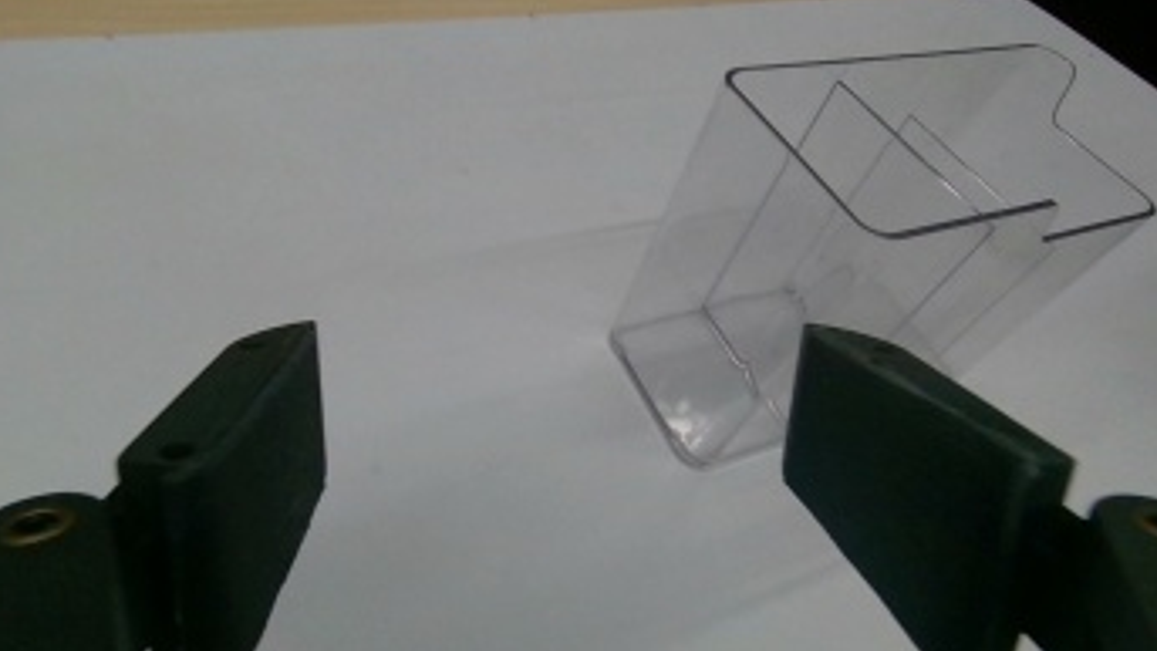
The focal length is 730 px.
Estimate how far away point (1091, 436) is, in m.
0.272
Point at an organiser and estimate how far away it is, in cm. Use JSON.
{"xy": [895, 207], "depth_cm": 19.2}
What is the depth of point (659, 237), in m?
0.218
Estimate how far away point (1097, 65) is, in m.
0.478
